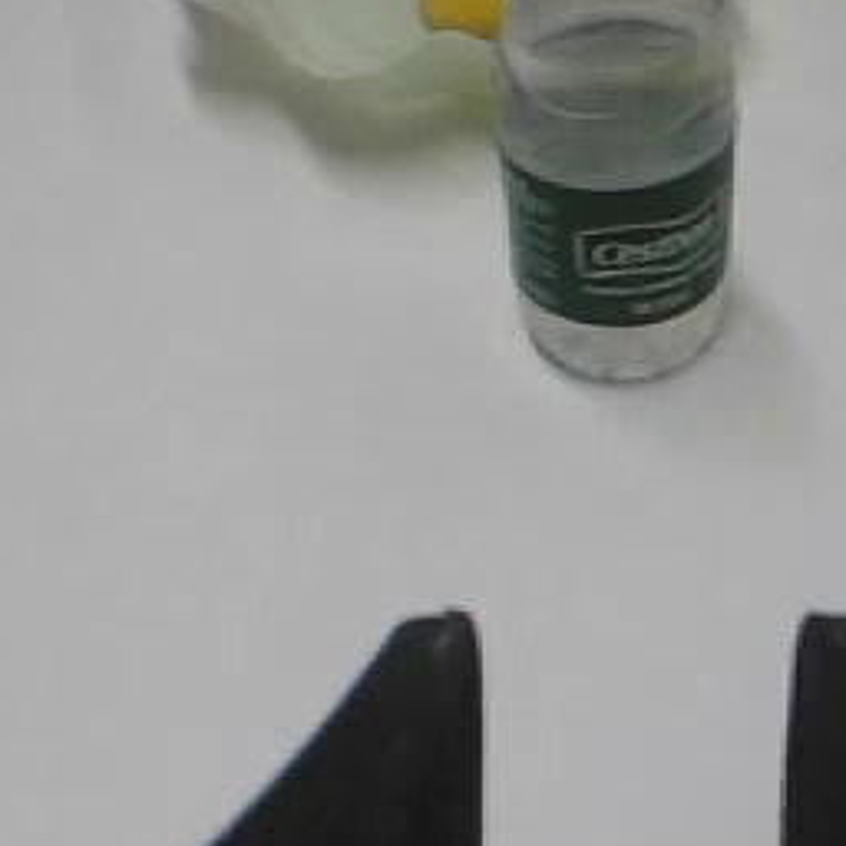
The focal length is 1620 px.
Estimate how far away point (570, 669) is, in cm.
39.4
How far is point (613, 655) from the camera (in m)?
0.396
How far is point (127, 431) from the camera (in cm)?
44.8
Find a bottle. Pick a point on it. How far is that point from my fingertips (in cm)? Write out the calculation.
Where the fingertips would meet: at (628, 777), depth ≈ 12.0 cm
Bottle: at (616, 117), depth ≈ 38.8 cm
Ahead = object depth - fingertip depth = 38.8 - 12.0 = 26.8 cm
Right of the fingertips ≈ 0.3 cm
Down from the fingertips ≈ -7.8 cm
Straight-line distance = √(ahead² + right² + down²) = √(26.8² + 0.3² + (-7.8)²) = 27.9 cm
